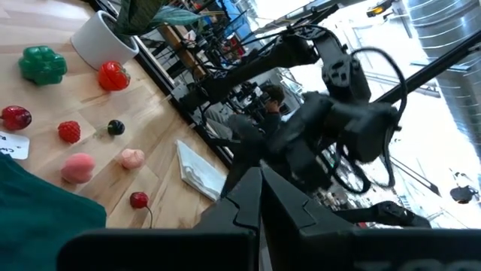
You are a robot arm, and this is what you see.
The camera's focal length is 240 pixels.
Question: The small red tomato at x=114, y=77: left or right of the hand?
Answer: left

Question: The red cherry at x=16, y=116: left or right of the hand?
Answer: left

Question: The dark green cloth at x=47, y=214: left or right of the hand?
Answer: left

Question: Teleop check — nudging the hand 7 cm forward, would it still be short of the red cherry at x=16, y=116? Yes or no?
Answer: yes

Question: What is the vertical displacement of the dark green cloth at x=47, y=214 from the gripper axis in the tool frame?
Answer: down 8.3 cm

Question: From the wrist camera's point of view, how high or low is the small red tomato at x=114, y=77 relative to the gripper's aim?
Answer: up 0.8 cm

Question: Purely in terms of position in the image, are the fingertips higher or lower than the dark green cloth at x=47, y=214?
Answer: higher

